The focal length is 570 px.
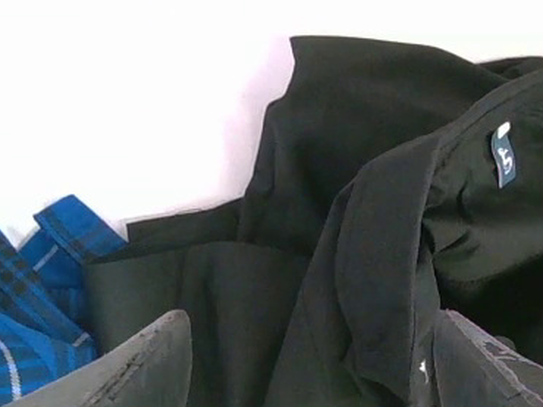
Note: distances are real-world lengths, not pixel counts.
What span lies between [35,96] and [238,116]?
129mm

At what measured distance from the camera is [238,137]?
1.301ft

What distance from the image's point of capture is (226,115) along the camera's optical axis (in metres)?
0.40

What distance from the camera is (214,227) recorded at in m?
0.37

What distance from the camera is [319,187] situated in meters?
0.35

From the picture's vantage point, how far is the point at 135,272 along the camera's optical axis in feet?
1.05

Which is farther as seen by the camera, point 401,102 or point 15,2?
point 15,2

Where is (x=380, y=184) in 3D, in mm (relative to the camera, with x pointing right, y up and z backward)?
(48, 8, -250)

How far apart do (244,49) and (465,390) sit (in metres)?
0.34

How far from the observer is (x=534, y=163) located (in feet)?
1.08

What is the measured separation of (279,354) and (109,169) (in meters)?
0.17

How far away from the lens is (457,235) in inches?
10.55

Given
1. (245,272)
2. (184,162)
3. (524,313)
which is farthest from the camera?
(184,162)

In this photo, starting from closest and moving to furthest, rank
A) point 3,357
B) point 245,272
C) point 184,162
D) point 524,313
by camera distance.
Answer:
point 3,357 → point 524,313 → point 245,272 → point 184,162

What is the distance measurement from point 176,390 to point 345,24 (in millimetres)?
365

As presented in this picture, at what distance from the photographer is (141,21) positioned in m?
0.41

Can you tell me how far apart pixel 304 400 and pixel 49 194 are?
20.4 cm

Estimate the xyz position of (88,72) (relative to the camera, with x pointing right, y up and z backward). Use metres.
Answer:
(-0.119, 0.085, -0.392)

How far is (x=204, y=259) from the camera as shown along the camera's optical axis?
345 mm

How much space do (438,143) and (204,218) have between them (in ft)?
0.58

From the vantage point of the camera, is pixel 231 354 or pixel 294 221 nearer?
pixel 231 354

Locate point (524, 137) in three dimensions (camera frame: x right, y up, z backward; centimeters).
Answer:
(14.8, 3.9, -32.7)
